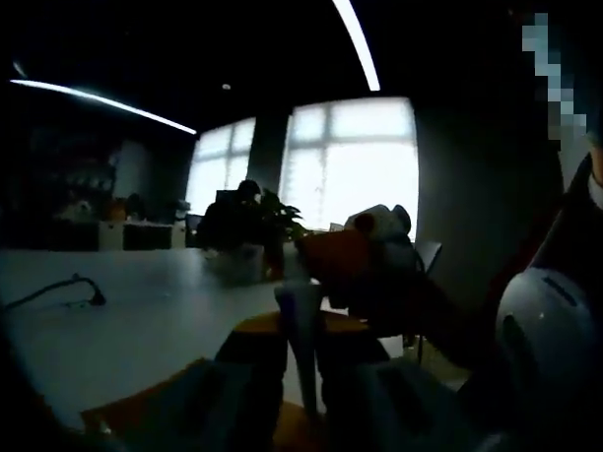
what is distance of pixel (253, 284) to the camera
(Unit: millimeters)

Its depth is about 707 millimeters.

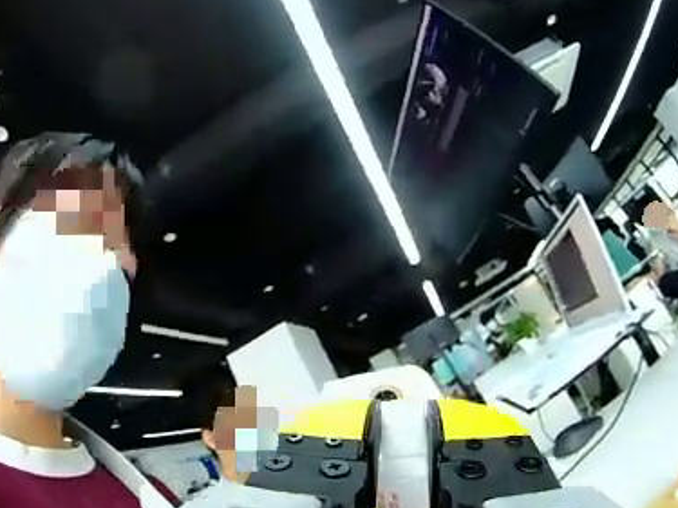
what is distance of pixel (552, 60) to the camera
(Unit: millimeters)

Its depth is about 2608 millimeters.

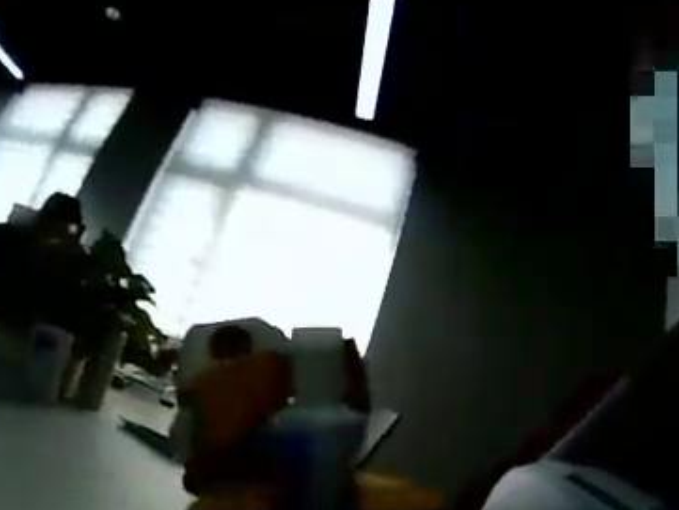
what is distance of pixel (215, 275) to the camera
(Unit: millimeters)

Its depth is about 2586 millimeters.

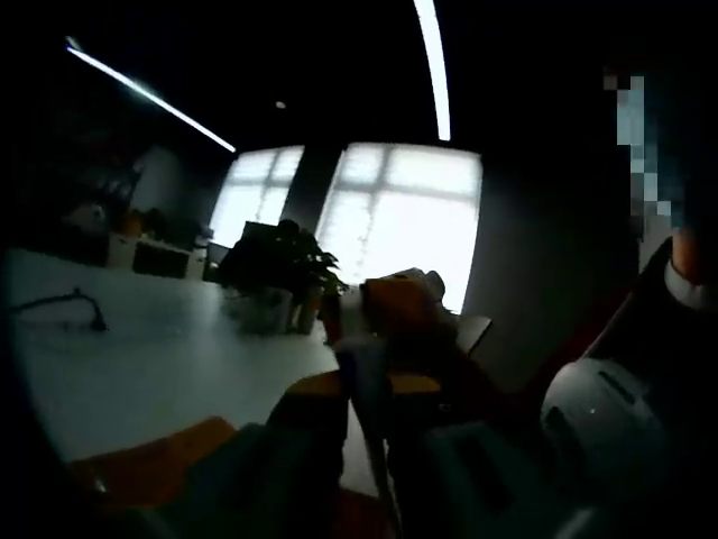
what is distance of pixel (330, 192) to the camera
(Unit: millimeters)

Its depth is about 2995 millimeters.

